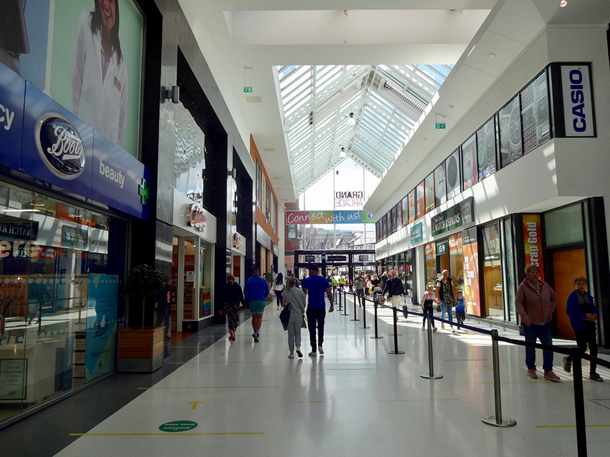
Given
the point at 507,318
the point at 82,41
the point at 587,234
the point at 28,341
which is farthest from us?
the point at 507,318

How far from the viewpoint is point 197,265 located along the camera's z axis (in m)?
11.8

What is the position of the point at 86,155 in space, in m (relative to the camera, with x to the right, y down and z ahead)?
(-2.51, -0.84, 5.19)

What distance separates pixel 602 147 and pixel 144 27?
28.6ft

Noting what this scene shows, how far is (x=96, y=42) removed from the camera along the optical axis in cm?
592

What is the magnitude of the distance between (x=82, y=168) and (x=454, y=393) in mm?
5013

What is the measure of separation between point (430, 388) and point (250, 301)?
5.32 metres

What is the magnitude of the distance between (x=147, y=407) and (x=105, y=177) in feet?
9.24

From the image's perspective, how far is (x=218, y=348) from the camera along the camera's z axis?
354 inches

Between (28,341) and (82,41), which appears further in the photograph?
(82,41)

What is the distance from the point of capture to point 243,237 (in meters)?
18.5

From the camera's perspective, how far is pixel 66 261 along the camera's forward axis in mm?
5270

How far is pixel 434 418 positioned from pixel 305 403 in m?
1.40

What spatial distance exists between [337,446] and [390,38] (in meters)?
10.5

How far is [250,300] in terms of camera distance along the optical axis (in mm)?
10148

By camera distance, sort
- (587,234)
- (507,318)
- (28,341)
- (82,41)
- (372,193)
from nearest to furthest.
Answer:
1. (28,341)
2. (82,41)
3. (587,234)
4. (507,318)
5. (372,193)

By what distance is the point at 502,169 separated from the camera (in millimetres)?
11422

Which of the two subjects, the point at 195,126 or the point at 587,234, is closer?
the point at 587,234

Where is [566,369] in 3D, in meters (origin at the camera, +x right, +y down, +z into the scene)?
(3.60, 1.95, 6.24)

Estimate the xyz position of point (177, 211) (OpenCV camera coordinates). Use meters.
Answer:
(-2.66, -0.35, 9.45)

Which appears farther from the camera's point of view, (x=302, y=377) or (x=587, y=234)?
(x=587, y=234)

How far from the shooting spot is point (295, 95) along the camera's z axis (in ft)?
59.5

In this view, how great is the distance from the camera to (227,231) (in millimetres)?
13938
